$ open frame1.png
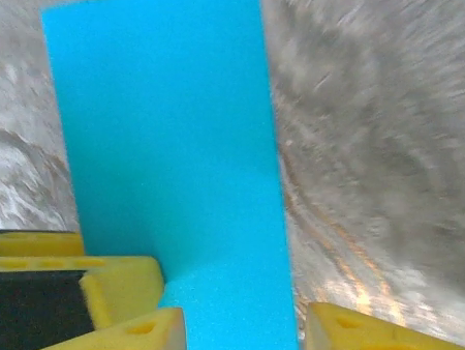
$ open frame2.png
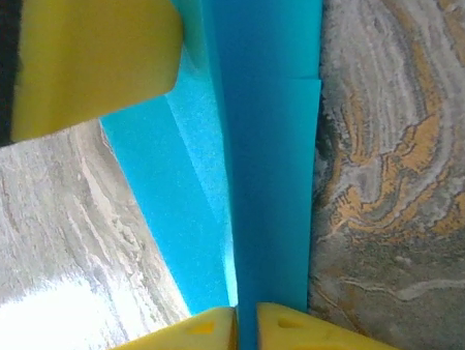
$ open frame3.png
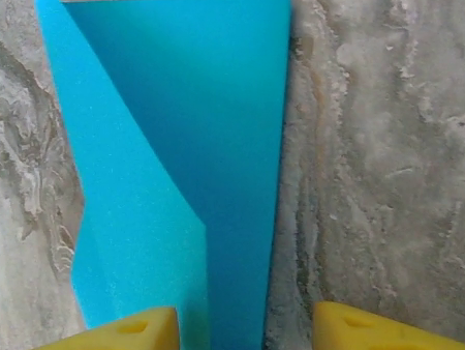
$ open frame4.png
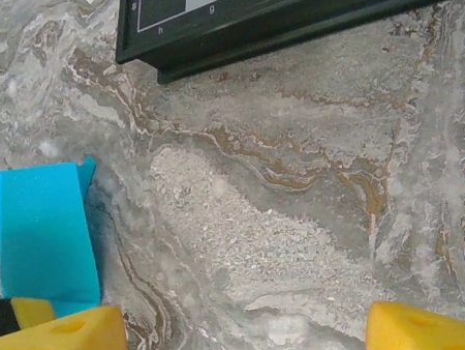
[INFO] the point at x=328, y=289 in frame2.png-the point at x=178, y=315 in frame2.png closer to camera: The point at x=328, y=289 in frame2.png
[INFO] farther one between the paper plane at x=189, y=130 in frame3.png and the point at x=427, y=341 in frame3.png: The paper plane at x=189, y=130 in frame3.png
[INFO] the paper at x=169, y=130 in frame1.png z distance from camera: 14.2 cm
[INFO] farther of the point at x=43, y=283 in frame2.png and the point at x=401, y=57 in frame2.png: The point at x=43, y=283 in frame2.png
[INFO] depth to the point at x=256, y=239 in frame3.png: 11.6 cm
